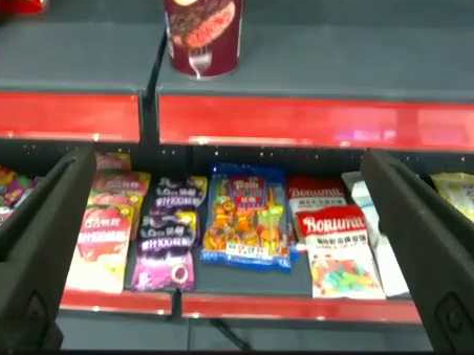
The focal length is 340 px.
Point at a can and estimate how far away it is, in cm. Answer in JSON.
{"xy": [201, 0], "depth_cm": 25.9}
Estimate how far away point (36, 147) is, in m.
0.765
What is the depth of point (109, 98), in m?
0.295
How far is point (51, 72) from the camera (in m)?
0.317
